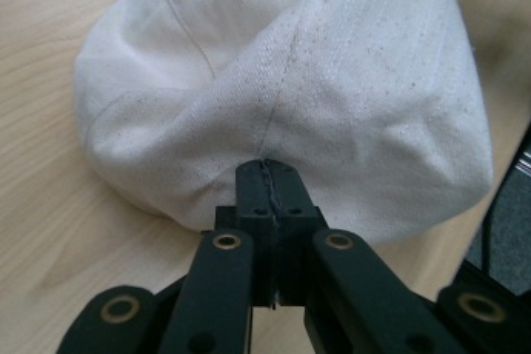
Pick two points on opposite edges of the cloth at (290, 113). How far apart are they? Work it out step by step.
True size ≈ 16.5 cm
Edge pixels: (77, 113), (484, 113)
Apparent size = 484 − 77 = 407 px
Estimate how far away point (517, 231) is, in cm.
95.6
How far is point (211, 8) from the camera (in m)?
0.152
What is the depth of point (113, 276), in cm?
14.1
